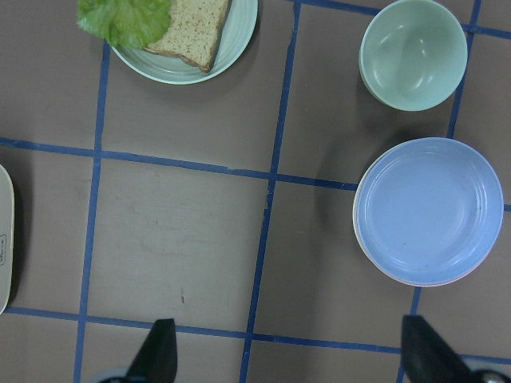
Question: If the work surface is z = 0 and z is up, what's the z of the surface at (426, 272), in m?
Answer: 0.02 meters

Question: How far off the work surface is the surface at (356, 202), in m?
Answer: 0.02 meters

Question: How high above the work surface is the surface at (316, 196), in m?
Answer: 0.00 meters

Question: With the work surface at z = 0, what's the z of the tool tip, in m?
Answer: 0.37 meters

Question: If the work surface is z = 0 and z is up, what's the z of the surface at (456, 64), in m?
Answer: 0.05 meters

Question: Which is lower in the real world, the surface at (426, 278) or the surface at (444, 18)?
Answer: The surface at (426, 278)

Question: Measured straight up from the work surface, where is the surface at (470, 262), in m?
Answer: 0.03 meters

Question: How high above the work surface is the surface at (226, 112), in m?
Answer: 0.00 meters

